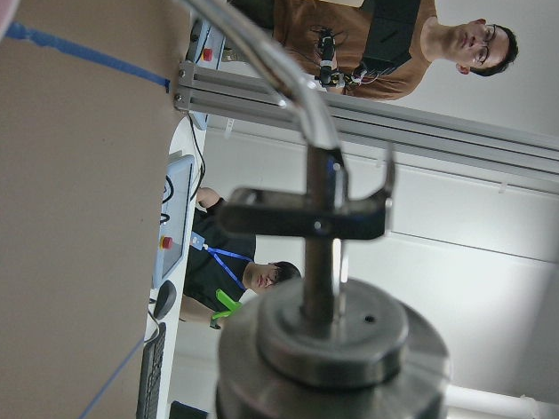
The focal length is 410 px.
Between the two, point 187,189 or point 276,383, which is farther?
point 187,189

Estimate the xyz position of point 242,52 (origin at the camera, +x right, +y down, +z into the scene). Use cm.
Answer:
(-1.5, -6.3, 16.4)

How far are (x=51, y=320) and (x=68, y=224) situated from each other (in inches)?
3.56

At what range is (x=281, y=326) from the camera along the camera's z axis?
0.506ft

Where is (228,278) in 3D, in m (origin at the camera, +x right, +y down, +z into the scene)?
(-0.230, 0.313, 1.866)

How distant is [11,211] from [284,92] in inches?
9.28

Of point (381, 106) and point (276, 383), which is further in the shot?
point (381, 106)

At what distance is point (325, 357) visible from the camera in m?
0.139

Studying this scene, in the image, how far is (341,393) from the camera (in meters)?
0.136

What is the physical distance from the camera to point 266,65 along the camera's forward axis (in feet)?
0.509

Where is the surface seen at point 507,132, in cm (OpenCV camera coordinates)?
(31.2, -10.5, 56.3)

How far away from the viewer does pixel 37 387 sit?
37.1 cm

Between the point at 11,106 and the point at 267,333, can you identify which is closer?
the point at 267,333

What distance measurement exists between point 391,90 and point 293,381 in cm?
174.6

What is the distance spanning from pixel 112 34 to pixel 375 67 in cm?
97.0

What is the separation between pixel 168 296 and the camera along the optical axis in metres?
1.111

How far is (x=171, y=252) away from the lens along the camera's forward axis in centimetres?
102.9

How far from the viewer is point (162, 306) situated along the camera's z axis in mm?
1096

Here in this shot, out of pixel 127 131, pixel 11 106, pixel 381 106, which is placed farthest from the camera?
pixel 381 106

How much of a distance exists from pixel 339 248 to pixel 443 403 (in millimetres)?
64

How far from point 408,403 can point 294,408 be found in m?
0.038

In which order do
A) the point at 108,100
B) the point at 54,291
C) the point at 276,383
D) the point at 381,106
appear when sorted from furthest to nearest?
1. the point at 381,106
2. the point at 108,100
3. the point at 54,291
4. the point at 276,383

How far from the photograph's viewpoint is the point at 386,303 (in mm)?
169
